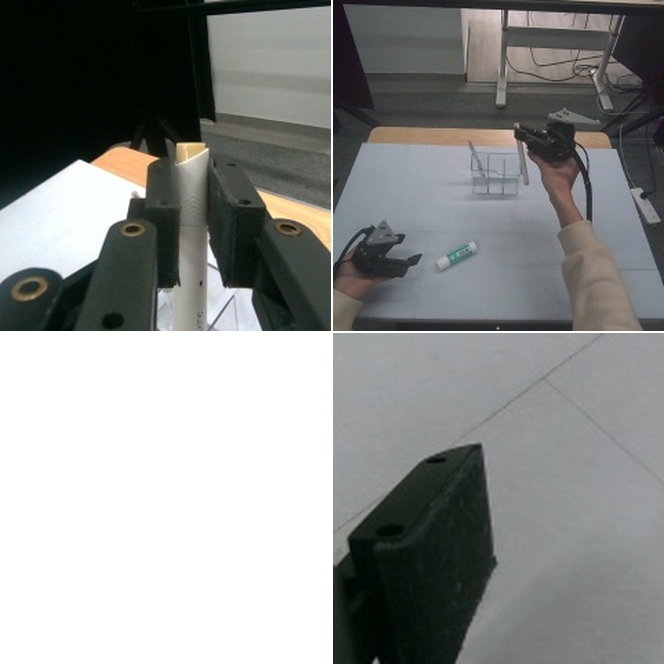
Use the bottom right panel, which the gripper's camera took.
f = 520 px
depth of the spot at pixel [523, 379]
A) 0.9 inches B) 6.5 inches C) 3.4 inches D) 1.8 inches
B) 6.5 inches
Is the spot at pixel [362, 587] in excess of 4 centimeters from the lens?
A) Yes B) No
A) Yes
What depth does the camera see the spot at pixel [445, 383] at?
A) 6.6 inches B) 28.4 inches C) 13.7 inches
A) 6.6 inches
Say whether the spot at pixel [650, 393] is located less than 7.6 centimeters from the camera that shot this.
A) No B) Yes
A) No
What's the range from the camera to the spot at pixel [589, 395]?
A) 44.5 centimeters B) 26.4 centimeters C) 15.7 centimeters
C) 15.7 centimeters
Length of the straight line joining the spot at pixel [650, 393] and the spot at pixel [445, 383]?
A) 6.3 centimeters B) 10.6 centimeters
A) 6.3 centimeters
